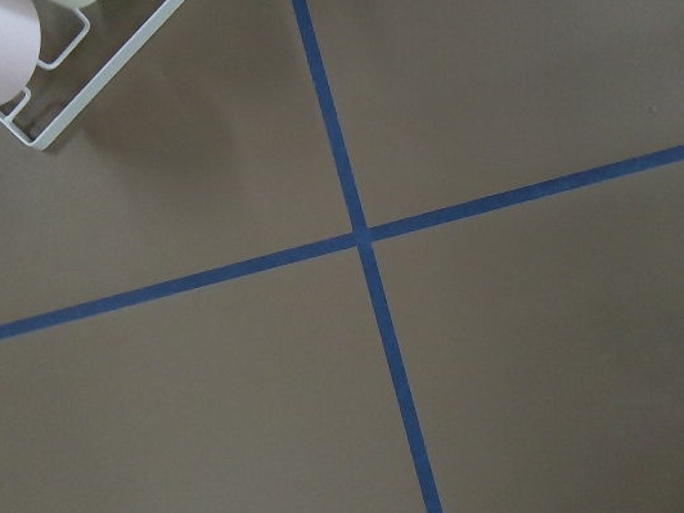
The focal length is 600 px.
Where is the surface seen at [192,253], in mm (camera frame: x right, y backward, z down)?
(-103, -414, -2)

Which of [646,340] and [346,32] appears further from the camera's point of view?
[346,32]

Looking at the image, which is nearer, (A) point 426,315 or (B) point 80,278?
(A) point 426,315

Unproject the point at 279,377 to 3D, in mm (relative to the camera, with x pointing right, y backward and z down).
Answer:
(-42, -404, 81)

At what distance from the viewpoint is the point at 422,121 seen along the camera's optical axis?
40.0 cm

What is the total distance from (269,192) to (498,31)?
18.9cm

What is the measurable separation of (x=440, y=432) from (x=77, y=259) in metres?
0.275

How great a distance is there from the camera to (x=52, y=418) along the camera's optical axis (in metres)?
0.420

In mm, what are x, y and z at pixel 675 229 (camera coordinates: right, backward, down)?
(215, -379, -17)

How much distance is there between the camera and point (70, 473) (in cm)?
41.7

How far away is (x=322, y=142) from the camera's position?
0.407 m

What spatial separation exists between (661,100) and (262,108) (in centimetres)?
26.5

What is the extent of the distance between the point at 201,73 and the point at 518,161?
0.226 metres

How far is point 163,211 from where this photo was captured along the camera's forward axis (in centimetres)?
41.7

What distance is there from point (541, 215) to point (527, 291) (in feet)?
0.166

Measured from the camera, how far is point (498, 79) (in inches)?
15.59

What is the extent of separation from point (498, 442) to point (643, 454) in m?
0.091

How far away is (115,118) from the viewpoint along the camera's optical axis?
0.424m

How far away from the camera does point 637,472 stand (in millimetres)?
376

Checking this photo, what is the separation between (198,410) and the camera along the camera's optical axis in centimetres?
40.9

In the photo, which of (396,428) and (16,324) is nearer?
(396,428)
